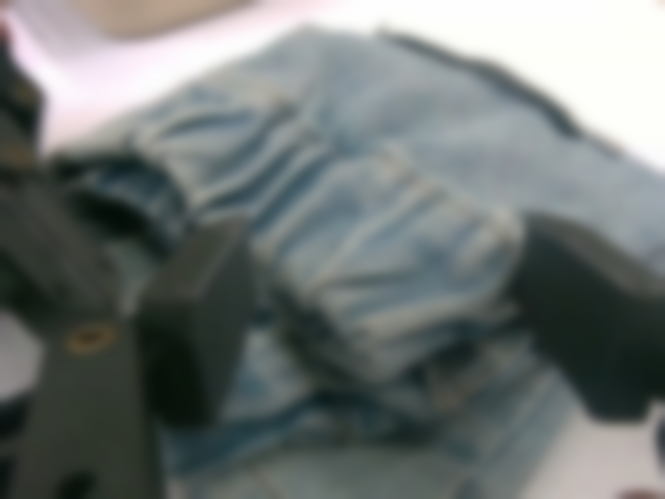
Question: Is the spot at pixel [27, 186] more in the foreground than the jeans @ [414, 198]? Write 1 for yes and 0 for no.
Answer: 0

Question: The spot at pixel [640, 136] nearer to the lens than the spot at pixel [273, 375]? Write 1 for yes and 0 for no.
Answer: 0

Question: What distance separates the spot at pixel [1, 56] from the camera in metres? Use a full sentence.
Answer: The distance between the lens and the spot at pixel [1, 56] is 0.135 meters.

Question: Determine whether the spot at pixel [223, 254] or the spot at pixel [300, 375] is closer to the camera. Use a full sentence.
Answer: Between the spot at pixel [223, 254] and the spot at pixel [300, 375], the one that comes first in depth is the spot at pixel [223, 254].

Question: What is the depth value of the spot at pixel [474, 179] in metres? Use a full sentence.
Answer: The distance from the camera to the spot at pixel [474, 179] is 0.102 meters.

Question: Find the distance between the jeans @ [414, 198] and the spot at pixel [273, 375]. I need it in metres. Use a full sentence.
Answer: In the real scene, the jeans @ [414, 198] and the spot at pixel [273, 375] are separated by 0.051 meters, point to point.

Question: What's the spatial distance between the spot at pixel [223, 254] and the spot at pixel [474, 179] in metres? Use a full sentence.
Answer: The distance of the spot at pixel [223, 254] from the spot at pixel [474, 179] is about 0.058 meters.

